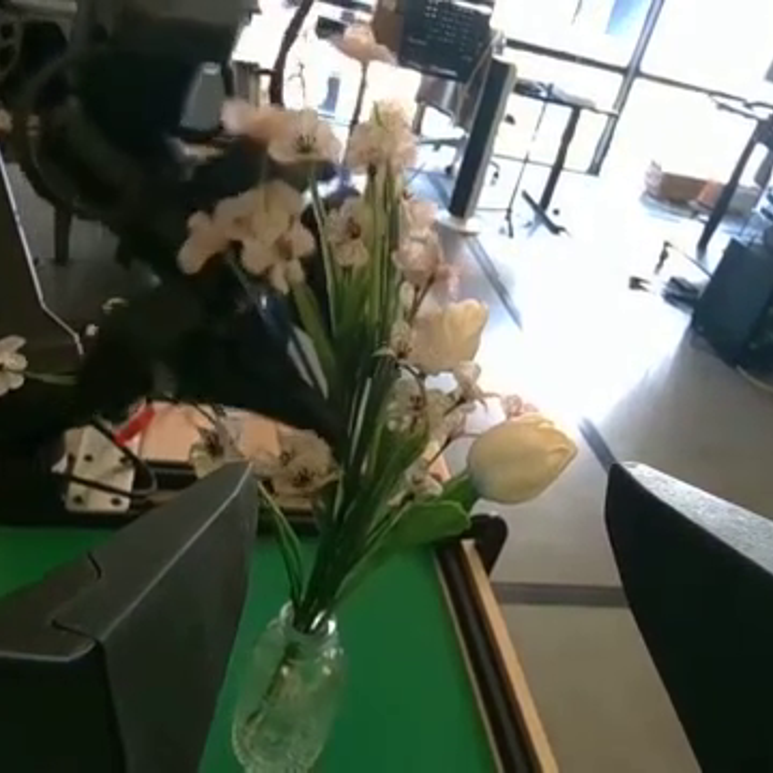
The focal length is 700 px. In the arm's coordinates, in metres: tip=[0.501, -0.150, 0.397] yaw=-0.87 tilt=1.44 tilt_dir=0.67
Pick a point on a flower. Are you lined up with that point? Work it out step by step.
Flower: at (522, 451)
Going straight down, the gripper lands: below the picture
Gap right in the picture ≈ 0.063 m
Gap up in the picture ≈ 0.139 m
Picture right, in the arm's axes = (cos(yaw), sin(yaw)) = (cos(-0.87), sin(-0.87)) = (0.645, -0.764)
Picture up, in the arm's axes = (-sin(yaw), cos(yaw)) = (0.764, 0.645)
Move = gap right × picture right + gap up × picture up = 0.063 × (0.645, -0.764) + 0.139 × (0.764, 0.645) = (0.147, 0.042) m
Target = tip + move = (0.501, -0.150) + (0.147, 0.042) = (0.648, -0.108) m
Length of the move = √(0.147² + 0.042²) = 0.153 m
Lined up (within 0.02 m)? 0.153 ≥ 0.02, so no
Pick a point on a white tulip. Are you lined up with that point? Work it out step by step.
White tulip: at (445, 336)
Going straight down, the gripper lands: below the picture
Gap right in the picture ≈ 0.036 m
Gap up in the picture ≈ 0.221 m
Picture right, in the arm's axes = (cos(yaw), sin(yaw)) = (cos(-0.87), sin(-0.87)) = (0.645, -0.764)
Picture up, in the arm's axes = (-sin(yaw), cos(yaw)) = (0.764, 0.645)
Move = gap right × picture right + gap up × picture up = 0.036 × (0.645, -0.764) + 0.221 × (0.764, 0.645) = (0.192, 0.115) m
Target = tip + move = (0.501, -0.150) + (0.192, 0.115) = (0.693, -0.035) m
Length of the move = √(0.192² + 0.115²) = 0.224 m
Lined up (within 0.02 m)? 0.224 ≥ 0.02, so no
